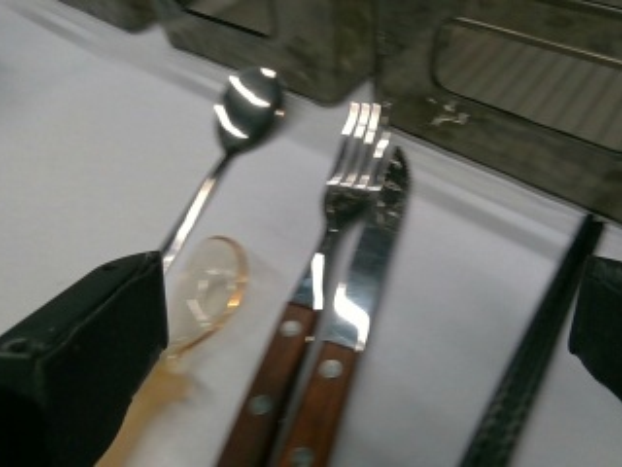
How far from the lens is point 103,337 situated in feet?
0.220

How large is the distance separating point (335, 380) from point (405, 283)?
0.048 meters

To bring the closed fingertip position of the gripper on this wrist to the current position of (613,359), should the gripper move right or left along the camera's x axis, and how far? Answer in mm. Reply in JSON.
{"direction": "right", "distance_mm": 43}

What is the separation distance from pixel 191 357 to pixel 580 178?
0.532ft

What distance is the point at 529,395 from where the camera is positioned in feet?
0.425

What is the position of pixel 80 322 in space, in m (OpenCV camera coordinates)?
(-0.033, 0.013, 0.062)

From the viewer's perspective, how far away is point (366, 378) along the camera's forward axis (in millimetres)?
140

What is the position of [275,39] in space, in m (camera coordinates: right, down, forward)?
(-0.019, -0.102, 0.222)

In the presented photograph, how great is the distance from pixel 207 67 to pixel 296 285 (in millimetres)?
177

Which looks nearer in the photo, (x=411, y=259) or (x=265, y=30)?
(x=411, y=259)

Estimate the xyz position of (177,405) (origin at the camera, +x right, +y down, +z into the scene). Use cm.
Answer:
(-4.5, 5.8, 14.3)

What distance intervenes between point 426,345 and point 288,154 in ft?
0.378

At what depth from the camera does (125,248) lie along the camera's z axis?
18.7 cm

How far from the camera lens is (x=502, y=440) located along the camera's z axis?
0.403ft

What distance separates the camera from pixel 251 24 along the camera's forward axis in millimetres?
231

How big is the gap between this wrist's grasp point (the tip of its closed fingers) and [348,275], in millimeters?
49

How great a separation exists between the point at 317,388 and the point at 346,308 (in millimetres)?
31

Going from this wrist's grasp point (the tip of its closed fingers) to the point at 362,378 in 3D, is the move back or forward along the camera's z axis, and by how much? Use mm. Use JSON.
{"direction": "forward", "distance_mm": 29}

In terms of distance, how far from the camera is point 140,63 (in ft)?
0.942

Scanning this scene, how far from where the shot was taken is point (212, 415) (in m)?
0.140

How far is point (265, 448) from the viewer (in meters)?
0.124

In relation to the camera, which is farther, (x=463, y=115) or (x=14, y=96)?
(x=14, y=96)

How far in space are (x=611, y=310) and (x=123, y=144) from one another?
9.13 inches

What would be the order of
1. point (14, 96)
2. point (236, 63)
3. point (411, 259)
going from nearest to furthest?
1. point (411, 259)
2. point (236, 63)
3. point (14, 96)

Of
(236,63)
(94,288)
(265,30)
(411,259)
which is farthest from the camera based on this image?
(236,63)

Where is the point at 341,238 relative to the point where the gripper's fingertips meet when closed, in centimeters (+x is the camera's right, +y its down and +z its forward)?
(0.0, -0.5, 6.4)

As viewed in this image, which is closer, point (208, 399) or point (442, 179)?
point (208, 399)
